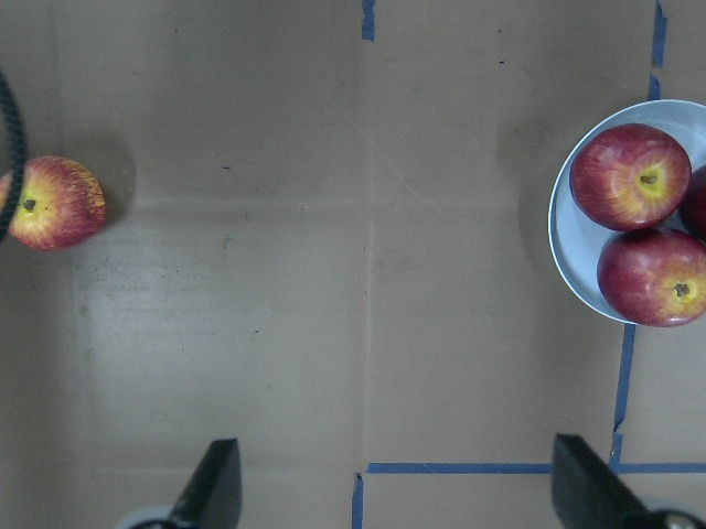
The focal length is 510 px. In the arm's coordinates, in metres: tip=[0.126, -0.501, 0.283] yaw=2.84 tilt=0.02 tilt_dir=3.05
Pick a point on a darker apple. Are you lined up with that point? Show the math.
Darker apple: at (651, 269)
Where the gripper would land: (364, 300)
Gap right in the image ≈ 0.210 m
Gap up in the image ≈ 0.028 m
Image right, in the arm's axes = (cos(yaw), sin(yaw)) = (cos(2.84), sin(2.84)) = (-0.955, 0.297)
Image up, in the arm's axes = (-sin(yaw), cos(yaw)) = (-0.297, -0.955)
Move = gap right × image right + gap up × image up = 0.210 × (-0.955, 0.297) + 0.028 × (-0.297, -0.955) = (-0.209, 0.036) m
New position = tip + move = (0.126, -0.501) + (-0.209, 0.036) = (-0.083, -0.465) m
Length of the move = √((-0.209)² + 0.036²) = 0.212 m
Lined up (within 0.02 m)? 0.212 ≥ 0.02, so no
